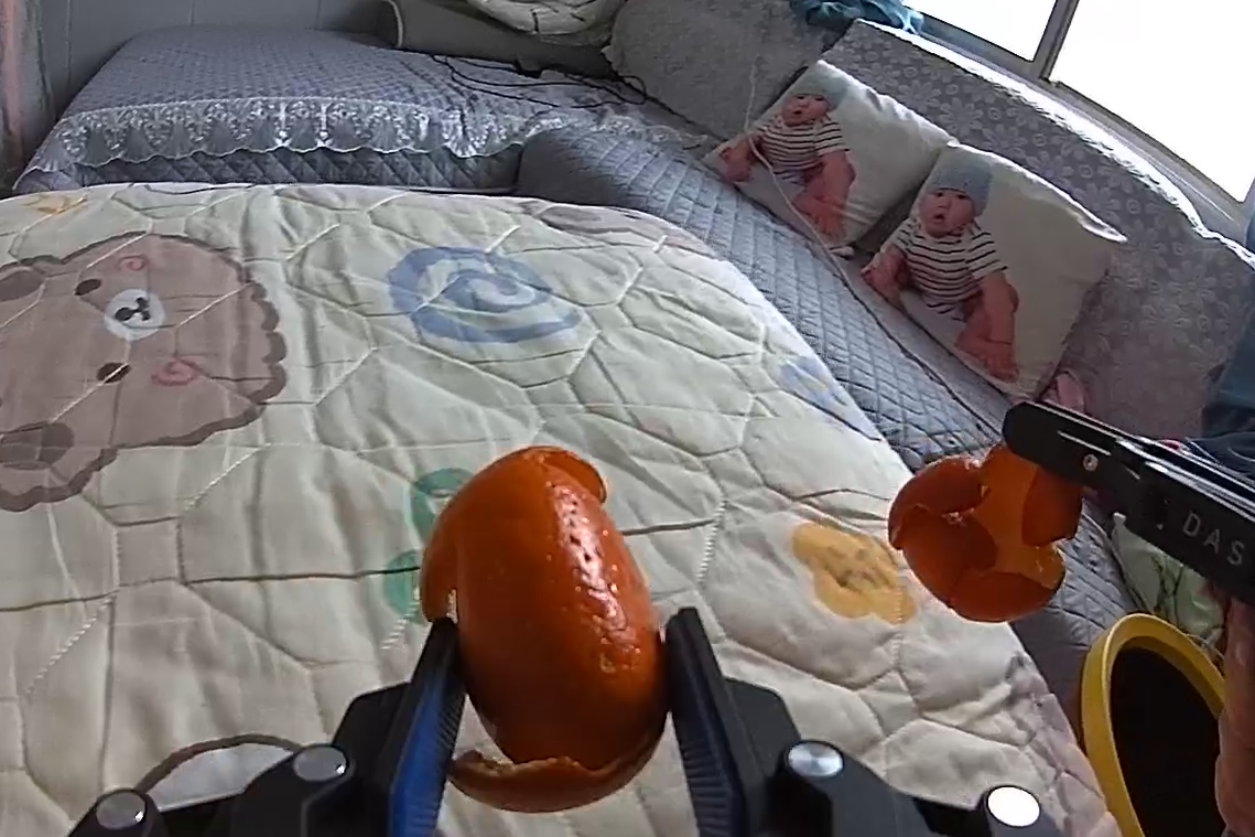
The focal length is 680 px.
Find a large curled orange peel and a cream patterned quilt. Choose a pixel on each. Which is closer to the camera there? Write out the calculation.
Large curled orange peel: at (541, 581), depth ≈ 10.7 cm
Cream patterned quilt: at (82, 511), depth ≈ 22.0 cm
Comparison: 10.7 < 22.0
Closer: large curled orange peel
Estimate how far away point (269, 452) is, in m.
0.270
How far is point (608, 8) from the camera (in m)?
1.780
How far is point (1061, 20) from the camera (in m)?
1.094
